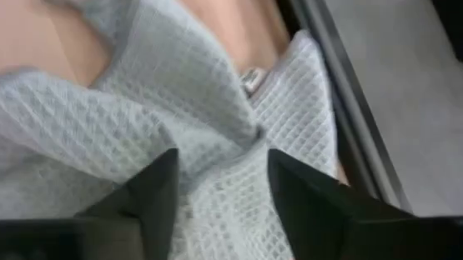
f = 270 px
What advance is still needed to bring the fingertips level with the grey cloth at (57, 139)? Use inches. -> I'd say 0.3 in.
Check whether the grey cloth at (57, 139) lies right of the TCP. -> no
